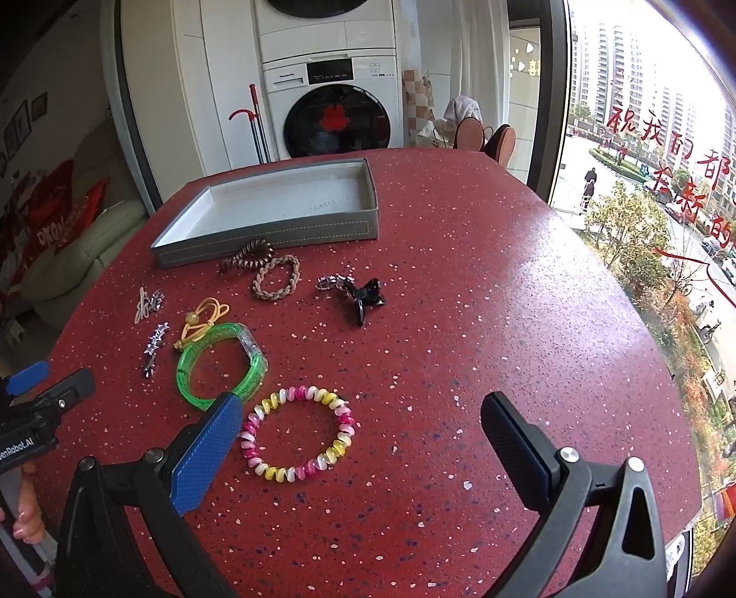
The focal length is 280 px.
- closer to camera: point (x=343, y=482) or point (x=426, y=367)?
- point (x=343, y=482)
- What's the depth to point (x=497, y=215)?
- 0.333 m
- Need the farther of point (x=580, y=429) and point (x=345, y=552) from the camera.
- point (x=580, y=429)
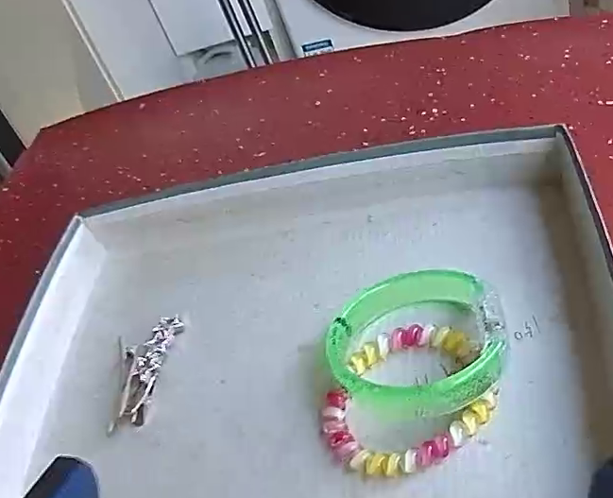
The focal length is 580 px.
- closer to camera: point (x=399, y=28) or point (x=411, y=262)?
- point (x=411, y=262)
- What's the depth to point (x=477, y=288)?
- 0.235 m
- Need the farther of point (x=146, y=56) and point (x=249, y=15) from the camera.
- point (x=146, y=56)
